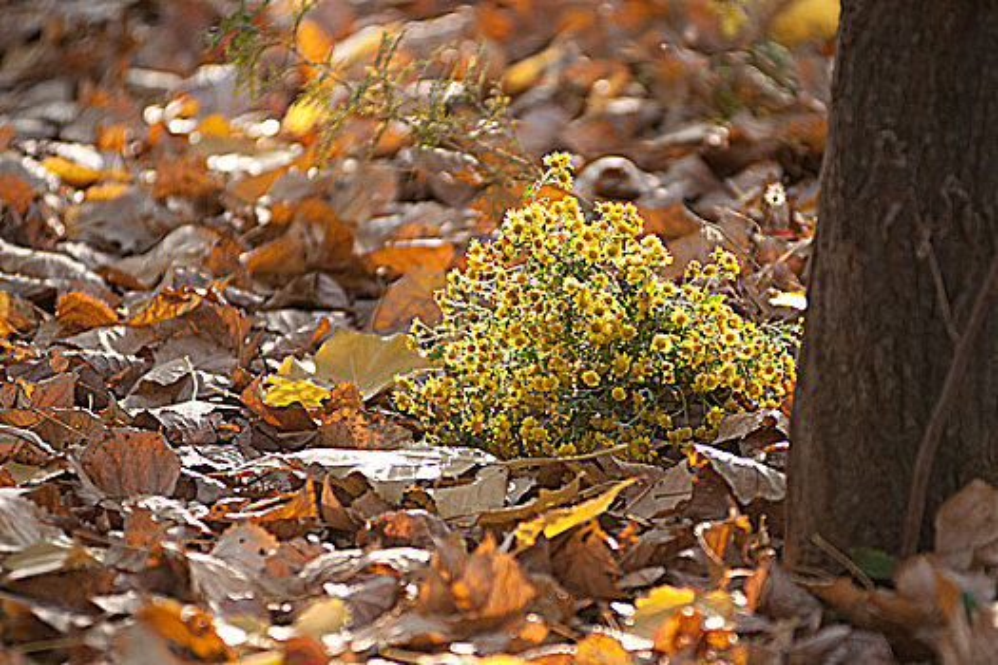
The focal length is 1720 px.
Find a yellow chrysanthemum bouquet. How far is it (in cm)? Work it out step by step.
Pixel: (586, 341)
Opposite edges: (415, 337), (791, 344)
Size in pixels = √((791 − 415)² + (344 − 337)²) = 376 px
Real size ≈ 33.2 cm
Depth = focal length × real size / size in pixels = 1720 × 33.2 / 376 = 151.9 cm
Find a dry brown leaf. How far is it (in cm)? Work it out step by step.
Pixel: (132, 464)
Opposite edges: (80, 456), (179, 470)
Size in pixels = √((179 − 80)² + (470 − 456)²) = 100 px
Real size ≈ 8.2 cm
Depth = focal length × real size / size in pixels = 1720 × 8.2 / 100 = 141.0 cm
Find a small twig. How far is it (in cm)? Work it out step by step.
Pixel: (843, 561)
Opposite edges: (812, 536), (873, 588)
Size in pixels = √((873 − 812)² + (588 − 536)²) = 80 px
Real size ≈ 5.6 cm
Depth = focal length × real size / size in pixels = 1720 × 5.6 / 80 = 120.4 cm
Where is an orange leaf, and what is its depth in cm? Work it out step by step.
Pixel: (567, 517)
Opposite edges: (518, 540), (635, 481)
Size in pixels = √((635 − 518)² + (540 − 481)²) = 131 px
Real size ≈ 9.5 cm
Depth = focal length × real size / size in pixels = 1720 × 9.5 / 131 = 124.7 cm
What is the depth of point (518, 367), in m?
1.533
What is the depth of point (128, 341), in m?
1.879
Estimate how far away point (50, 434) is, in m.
1.517
